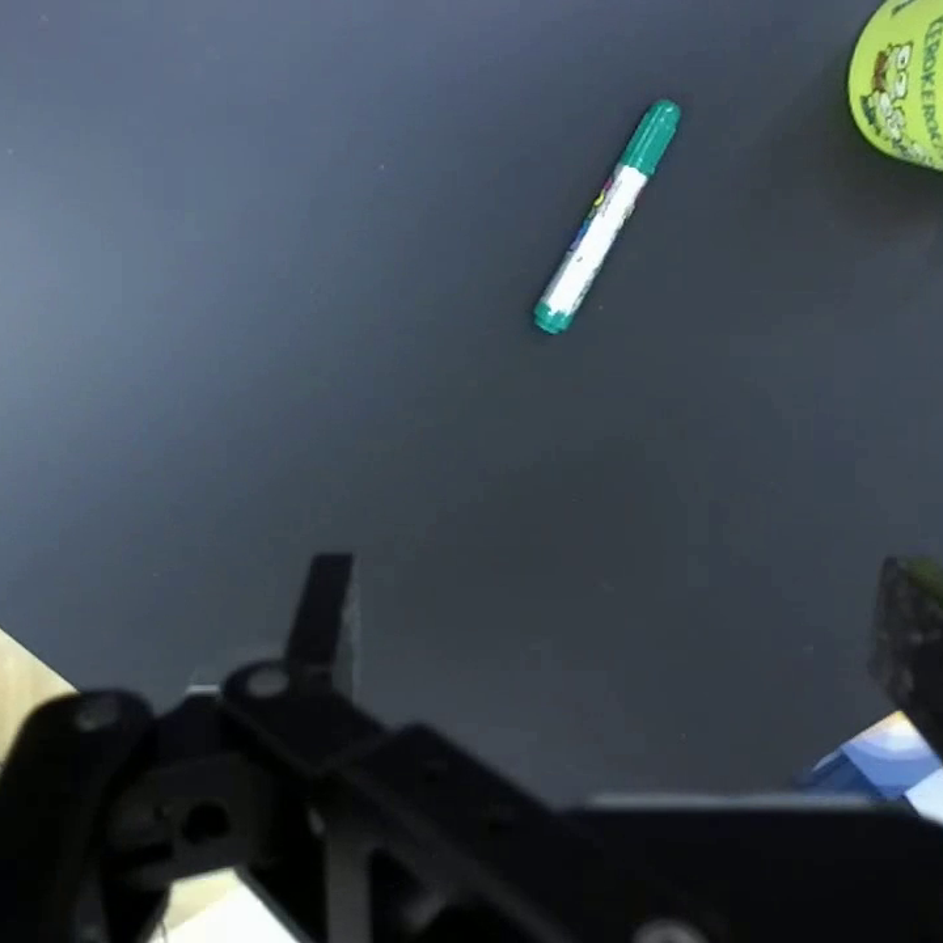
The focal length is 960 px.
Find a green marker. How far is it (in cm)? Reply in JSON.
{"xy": [607, 218], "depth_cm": 46.2}
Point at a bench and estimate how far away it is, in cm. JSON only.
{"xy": [253, 329], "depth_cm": 49.3}
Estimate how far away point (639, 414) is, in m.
0.523
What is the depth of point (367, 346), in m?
0.499
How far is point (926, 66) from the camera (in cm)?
38.8
